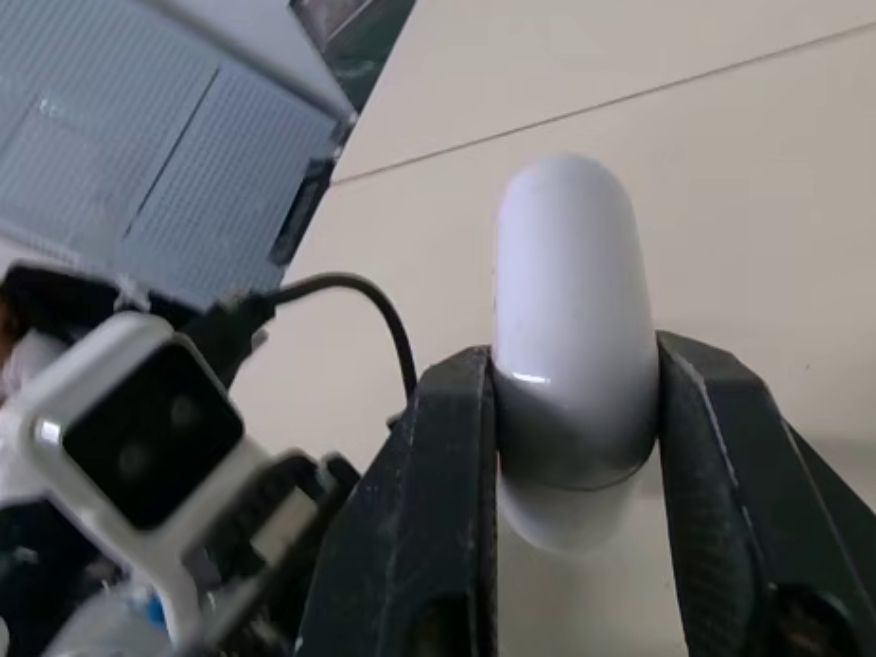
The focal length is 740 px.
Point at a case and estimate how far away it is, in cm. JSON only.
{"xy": [566, 343], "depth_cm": 8.6}
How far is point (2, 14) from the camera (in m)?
1.251
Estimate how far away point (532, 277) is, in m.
0.094
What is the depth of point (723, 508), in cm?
6.7
